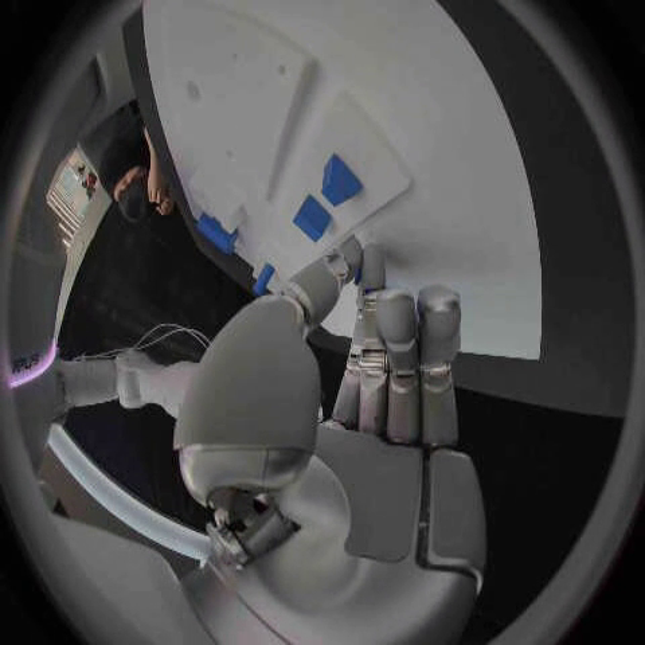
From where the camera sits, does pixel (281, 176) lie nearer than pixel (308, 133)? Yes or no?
No
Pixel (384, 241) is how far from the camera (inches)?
It's roughly 4.8 inches from the lens.
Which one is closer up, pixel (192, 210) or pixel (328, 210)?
It's pixel (328, 210).
